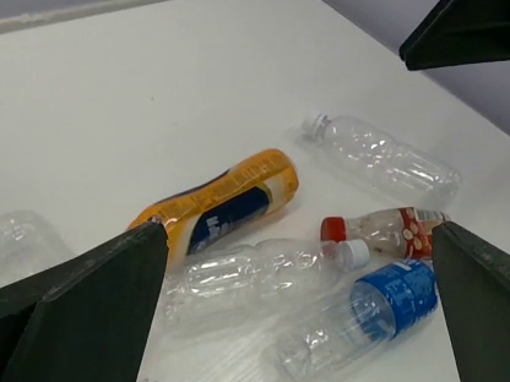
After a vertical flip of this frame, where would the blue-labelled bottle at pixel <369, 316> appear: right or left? Right
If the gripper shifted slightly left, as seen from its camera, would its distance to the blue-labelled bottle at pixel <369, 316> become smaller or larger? Larger
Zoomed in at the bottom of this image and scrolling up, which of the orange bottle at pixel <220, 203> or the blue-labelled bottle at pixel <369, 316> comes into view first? The blue-labelled bottle
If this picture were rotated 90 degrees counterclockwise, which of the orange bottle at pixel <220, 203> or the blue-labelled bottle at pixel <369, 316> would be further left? The orange bottle
